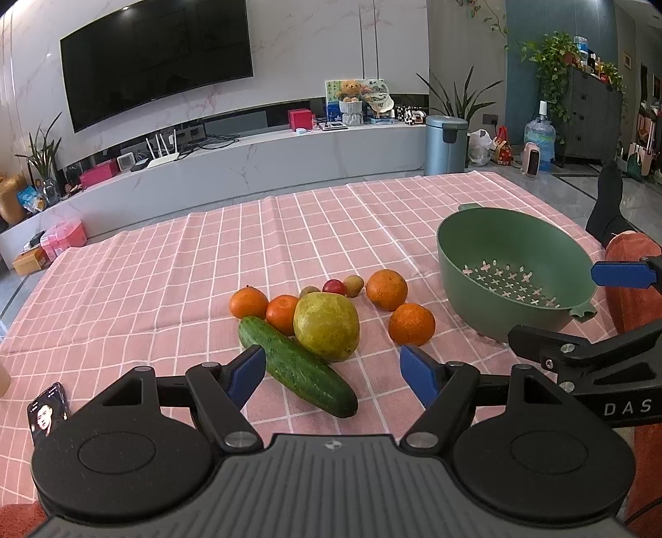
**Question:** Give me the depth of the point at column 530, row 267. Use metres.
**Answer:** Close to 0.354 metres.

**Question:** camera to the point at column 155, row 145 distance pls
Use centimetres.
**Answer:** Looks like 152.4 centimetres.

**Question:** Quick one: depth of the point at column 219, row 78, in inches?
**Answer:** The camera is 54.1 inches from the point at column 219, row 78.

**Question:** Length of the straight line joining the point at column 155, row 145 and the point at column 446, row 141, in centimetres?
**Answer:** They're about 167.0 centimetres apart.

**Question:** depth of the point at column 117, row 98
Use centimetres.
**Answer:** The point at column 117, row 98 sits about 123.5 centimetres away.

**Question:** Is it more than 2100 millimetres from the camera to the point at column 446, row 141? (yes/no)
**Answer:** no

